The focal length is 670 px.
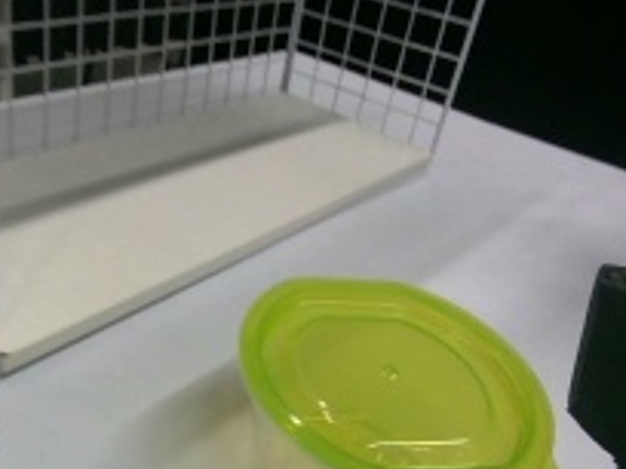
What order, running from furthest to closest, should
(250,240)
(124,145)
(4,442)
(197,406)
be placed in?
(124,145)
(250,240)
(197,406)
(4,442)

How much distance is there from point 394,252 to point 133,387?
206mm

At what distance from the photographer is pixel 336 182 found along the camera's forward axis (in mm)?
472

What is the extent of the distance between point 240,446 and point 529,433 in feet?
0.36

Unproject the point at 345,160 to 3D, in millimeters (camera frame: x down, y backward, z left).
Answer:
(-54, -507, -22)

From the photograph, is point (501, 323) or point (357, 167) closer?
point (501, 323)

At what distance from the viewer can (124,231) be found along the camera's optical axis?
0.36 metres

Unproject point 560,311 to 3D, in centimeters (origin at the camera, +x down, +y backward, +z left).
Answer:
(4.6, -41.4, -14.3)

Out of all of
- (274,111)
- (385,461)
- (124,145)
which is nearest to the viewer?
(385,461)

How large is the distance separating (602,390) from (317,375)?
0.445 feet

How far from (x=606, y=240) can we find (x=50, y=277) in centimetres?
39.4

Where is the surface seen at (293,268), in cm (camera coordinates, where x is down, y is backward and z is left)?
(2.0, -38.6, 1.3)

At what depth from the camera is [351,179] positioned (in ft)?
1.59

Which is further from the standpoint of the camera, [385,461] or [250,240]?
[250,240]

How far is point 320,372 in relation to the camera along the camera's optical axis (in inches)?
8.76

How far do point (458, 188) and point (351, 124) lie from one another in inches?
4.15

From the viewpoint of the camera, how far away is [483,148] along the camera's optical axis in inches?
25.01

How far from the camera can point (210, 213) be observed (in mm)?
397

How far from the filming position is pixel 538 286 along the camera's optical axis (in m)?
0.43

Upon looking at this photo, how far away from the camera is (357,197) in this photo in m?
0.47

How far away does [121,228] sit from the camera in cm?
36.0

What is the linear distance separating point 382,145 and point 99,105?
227 millimetres

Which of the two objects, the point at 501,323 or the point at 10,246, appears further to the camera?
the point at 501,323
